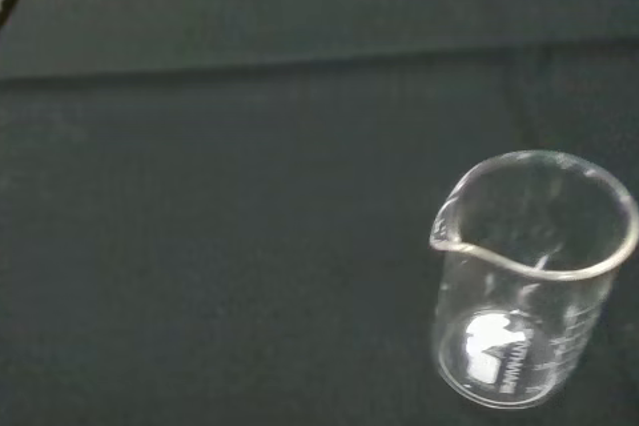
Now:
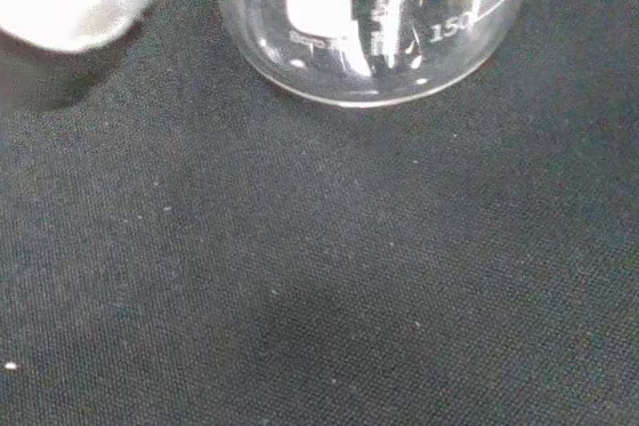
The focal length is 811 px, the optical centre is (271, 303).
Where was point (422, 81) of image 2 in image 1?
[515, 398]
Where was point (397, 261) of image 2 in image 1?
out of view
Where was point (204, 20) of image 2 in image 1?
[413, 349]
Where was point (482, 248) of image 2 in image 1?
out of view
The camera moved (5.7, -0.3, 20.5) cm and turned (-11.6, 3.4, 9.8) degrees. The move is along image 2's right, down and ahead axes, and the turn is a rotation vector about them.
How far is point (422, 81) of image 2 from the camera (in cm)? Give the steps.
In image 1: (515, 398)
Lens distortion: small
With the camera's turn undone = (515, 398) rotated by (11.6, -3.4, -9.8) degrees = (462, 195)
Disparity in y = 195 − 81 = 114 px
Pixels from centre = 195 − 303 = -108 px
Depth = (focal length × move down − pixels from centre × move ahead) ÷ disparity = (811 × (-0.3) − (-108) × 20.5) ÷ 114 = (-243.3 − (-2214)) ÷ 114 = 1970.7 ÷ 114 = 17.3 cm
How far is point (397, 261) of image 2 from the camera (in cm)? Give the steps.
In image 1: out of view, so can't triangulate
Depth by eye ≈ 15.9 cm
